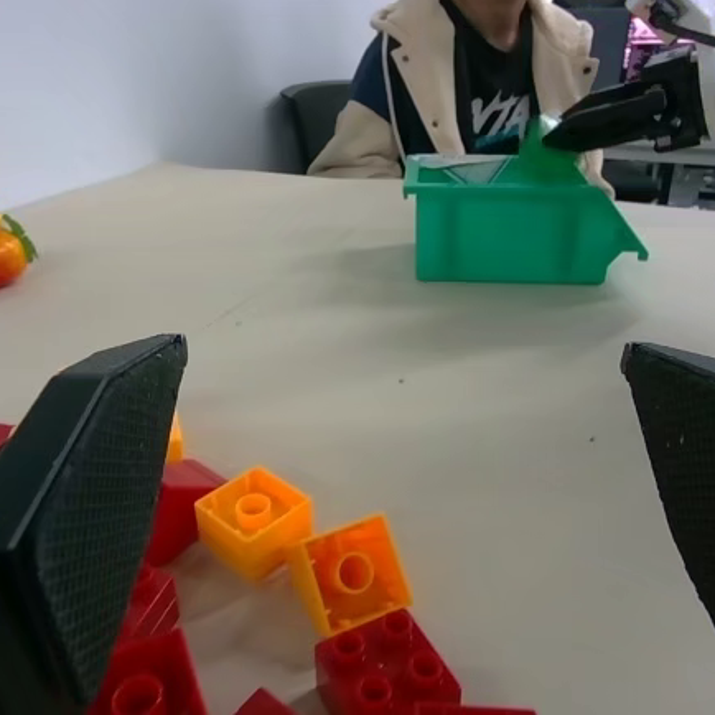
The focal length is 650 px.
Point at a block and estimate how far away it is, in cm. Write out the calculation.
Pixel: (256, 516)
Opposite edges: (217, 556), (288, 485)
Apparent size = sqrt((288 - 217)^2 + (556 - 485)^2) = 100 px
True size: about 3.5 cm
Depth = focal length * true size / apparent size = 650 * 3.5 / 100 = 22.8 cm
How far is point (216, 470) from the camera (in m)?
0.284
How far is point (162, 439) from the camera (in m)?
0.091
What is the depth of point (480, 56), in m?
0.920
